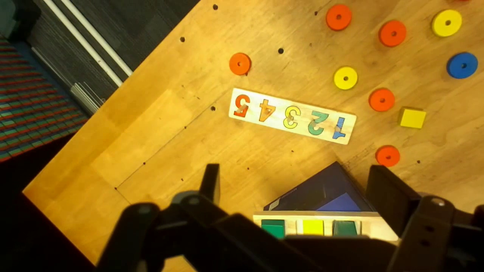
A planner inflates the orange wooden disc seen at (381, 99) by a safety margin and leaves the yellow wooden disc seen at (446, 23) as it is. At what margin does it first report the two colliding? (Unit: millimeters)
99 mm
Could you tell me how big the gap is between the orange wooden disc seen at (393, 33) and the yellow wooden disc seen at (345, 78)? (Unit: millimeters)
55 mm
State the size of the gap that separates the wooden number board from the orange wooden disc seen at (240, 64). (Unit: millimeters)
24 mm
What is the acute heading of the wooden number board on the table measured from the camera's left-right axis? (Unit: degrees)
11°
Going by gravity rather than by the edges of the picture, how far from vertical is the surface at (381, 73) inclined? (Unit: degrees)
90°
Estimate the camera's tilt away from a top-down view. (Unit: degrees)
20°
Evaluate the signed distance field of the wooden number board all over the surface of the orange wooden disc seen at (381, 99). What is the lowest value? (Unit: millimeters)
28 mm
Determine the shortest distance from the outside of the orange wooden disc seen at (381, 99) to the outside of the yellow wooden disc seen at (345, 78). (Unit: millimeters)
33 mm
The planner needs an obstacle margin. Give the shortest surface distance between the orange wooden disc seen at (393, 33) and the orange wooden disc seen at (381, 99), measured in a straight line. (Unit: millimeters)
65 mm
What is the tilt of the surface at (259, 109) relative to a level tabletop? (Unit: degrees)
1°
